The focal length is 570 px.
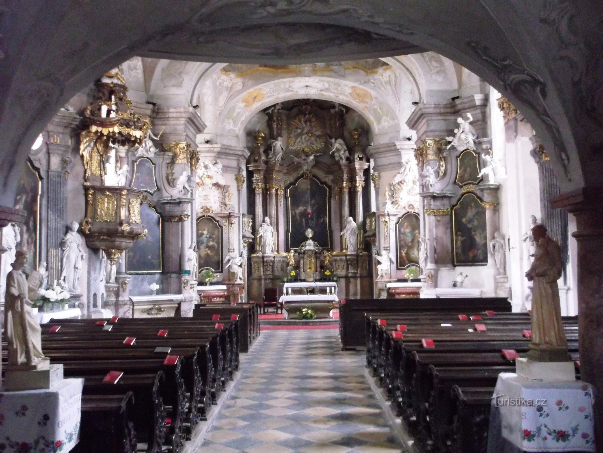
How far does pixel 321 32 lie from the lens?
22.6 feet

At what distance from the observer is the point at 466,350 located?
18.8ft

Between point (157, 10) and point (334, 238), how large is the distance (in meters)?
20.4

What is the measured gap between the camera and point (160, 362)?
5.18 m

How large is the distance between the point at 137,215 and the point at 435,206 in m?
8.16

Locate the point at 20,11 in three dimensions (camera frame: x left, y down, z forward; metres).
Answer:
(1.97, -1.51, 4.01)

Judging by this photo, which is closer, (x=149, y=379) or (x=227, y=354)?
(x=149, y=379)

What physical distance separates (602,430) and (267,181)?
2138 centimetres

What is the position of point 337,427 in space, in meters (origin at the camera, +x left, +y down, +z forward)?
(-0.39, 2.13, 6.06)

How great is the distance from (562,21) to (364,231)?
2005cm

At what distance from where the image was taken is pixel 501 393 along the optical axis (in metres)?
3.98

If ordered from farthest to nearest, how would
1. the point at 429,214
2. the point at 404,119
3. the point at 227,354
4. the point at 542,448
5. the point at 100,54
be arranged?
the point at 404,119 → the point at 429,214 → the point at 227,354 → the point at 100,54 → the point at 542,448

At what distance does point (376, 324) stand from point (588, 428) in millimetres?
4868

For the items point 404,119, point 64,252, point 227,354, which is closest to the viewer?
point 227,354

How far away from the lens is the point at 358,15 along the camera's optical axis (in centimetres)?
582

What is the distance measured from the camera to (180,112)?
16422 mm

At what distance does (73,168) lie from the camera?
1173cm

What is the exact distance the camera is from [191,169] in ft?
56.8

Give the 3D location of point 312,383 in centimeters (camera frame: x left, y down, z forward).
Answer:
(-16, 227, 827)

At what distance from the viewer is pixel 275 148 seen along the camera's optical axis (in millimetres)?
24641

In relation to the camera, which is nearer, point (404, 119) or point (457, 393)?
point (457, 393)

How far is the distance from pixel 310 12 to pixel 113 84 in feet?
22.8

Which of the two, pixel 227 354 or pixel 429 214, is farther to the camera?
pixel 429 214
